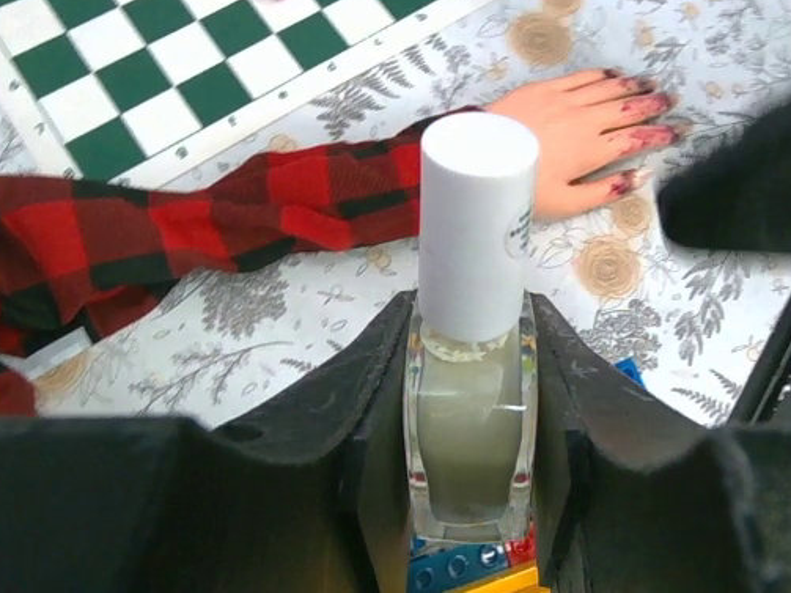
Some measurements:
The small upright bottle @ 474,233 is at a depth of 3 inches.
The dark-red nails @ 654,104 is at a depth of 18 inches.
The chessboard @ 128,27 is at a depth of 18 inches.
